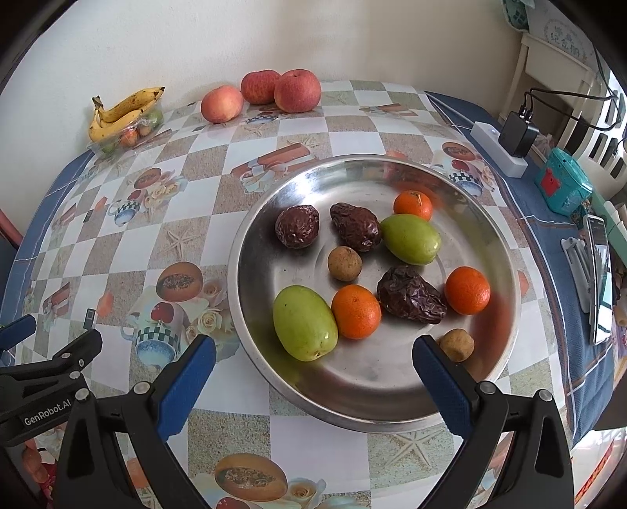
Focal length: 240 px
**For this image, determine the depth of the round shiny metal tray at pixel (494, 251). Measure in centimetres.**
17.1

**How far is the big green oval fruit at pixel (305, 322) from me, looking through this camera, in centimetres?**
14.3

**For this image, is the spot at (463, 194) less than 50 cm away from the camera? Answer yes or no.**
yes

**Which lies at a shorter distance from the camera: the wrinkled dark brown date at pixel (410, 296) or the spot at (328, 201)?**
wrinkled dark brown date at pixel (410, 296)

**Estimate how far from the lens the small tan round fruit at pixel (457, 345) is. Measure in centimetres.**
14.3

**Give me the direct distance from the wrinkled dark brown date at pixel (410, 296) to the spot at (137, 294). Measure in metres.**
0.245

